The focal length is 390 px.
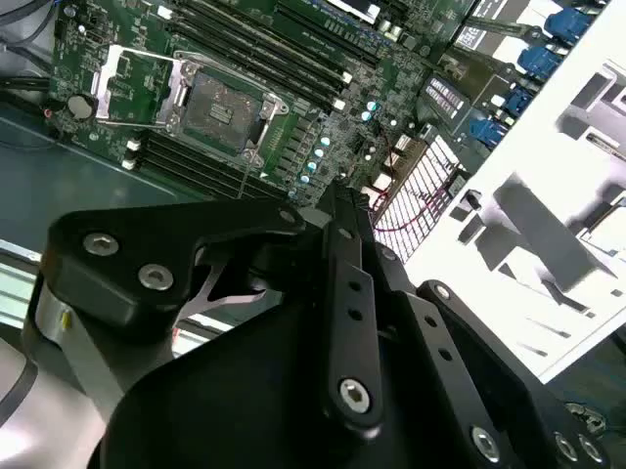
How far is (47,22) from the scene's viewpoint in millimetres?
320

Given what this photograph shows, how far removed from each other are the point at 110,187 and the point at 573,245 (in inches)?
15.09

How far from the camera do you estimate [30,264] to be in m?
0.24

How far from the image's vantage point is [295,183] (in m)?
0.37

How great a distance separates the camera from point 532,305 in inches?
18.41

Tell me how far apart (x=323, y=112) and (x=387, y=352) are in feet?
0.92

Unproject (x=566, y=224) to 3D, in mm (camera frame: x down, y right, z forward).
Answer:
(-9, 265, 399)

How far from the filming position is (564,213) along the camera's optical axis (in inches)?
15.44

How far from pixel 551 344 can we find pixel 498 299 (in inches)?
4.56

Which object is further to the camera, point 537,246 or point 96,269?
point 537,246

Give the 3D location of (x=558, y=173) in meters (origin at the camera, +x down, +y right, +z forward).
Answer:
(-0.057, 0.239, 0.370)

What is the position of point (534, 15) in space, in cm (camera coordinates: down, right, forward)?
(-16.5, 16.9, 29.1)

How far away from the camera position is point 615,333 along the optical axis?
111.5 centimetres

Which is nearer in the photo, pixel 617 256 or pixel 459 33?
pixel 459 33

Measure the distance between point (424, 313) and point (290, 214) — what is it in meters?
0.05

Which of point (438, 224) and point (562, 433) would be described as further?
point (438, 224)

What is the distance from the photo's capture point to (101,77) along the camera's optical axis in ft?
0.90

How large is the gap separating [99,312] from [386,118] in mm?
307

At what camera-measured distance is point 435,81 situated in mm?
295

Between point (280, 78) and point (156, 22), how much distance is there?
10.5cm

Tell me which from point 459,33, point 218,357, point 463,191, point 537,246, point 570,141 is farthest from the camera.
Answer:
point 570,141

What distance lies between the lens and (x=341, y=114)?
0.34 meters

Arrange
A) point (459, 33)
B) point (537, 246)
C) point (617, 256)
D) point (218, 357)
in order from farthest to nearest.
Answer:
1. point (617, 256)
2. point (537, 246)
3. point (459, 33)
4. point (218, 357)
